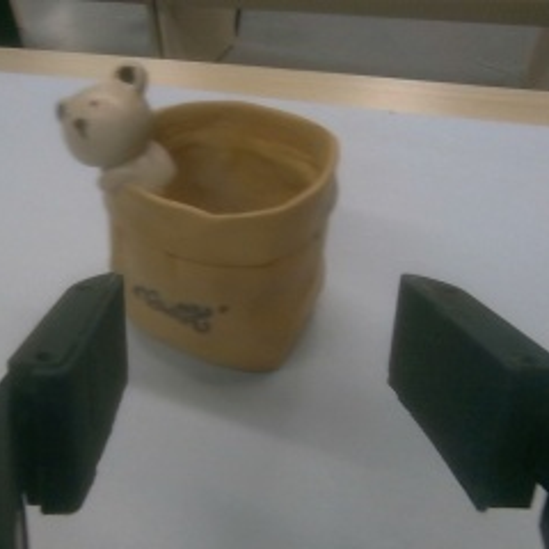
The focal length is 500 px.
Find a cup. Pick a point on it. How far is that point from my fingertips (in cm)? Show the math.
Where the fingertips would meet: pixel (253, 303), depth ≈ 11.2 cm
Cup: pixel (234, 229), depth ≈ 14.2 cm
Forward = object depth − fingertip depth = 14.2 − 11.2 = 3.0 cm
Right of the fingertips ≈ -0.3 cm
Down from the fingertips ≈ -1.9 cm
Distance = √(forward² + right² + down²) = √(3.0² + (-0.3)² + (-1.9)²) = 3.6 cm
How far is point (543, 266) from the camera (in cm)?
21.6
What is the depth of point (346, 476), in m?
0.16
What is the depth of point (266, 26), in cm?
236.6
